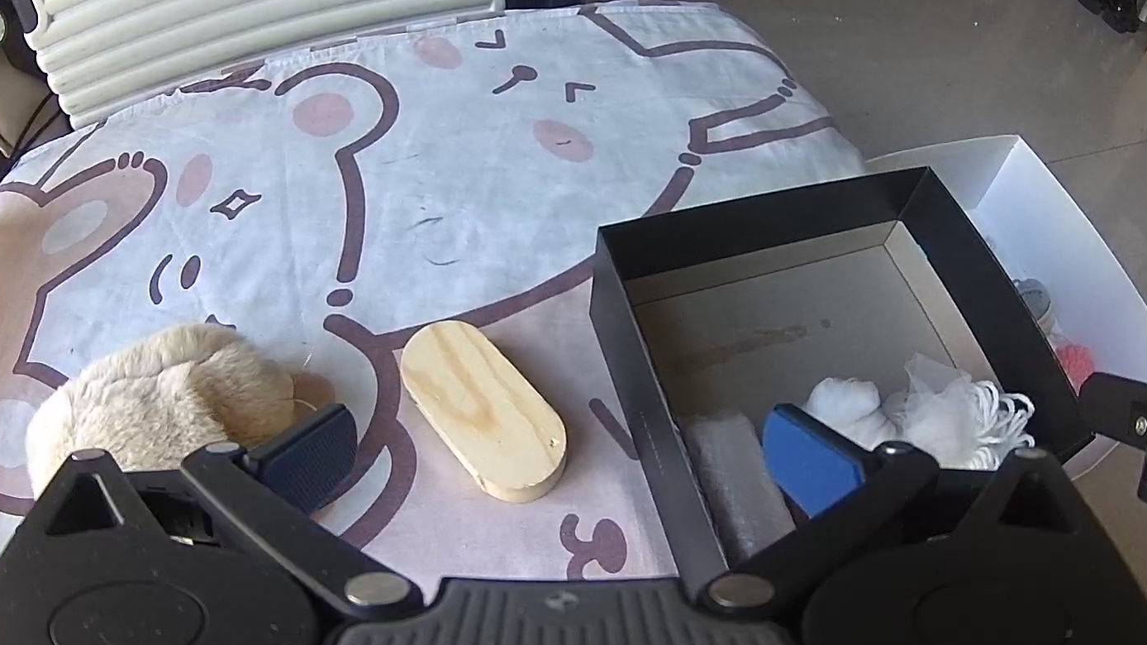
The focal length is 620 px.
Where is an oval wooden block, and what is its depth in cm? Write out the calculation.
Location: (483, 412)
Edges: (446, 444), (523, 375)
Apparent size = sqrt((523 - 446)^2 + (444 - 375)^2) = 103 px
True size: about 4.6 cm
Depth = focal length * true size / apparent size = 620 * 4.6 / 103 = 27.7 cm
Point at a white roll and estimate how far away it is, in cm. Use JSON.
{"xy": [735, 470], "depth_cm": 22.9}
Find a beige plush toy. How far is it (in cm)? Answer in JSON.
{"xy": [165, 403], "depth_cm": 21.5}
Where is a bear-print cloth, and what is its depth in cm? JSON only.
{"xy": [413, 126], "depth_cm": 40.8}
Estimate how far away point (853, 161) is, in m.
0.401
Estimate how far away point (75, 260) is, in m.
0.341
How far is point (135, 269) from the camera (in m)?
0.336
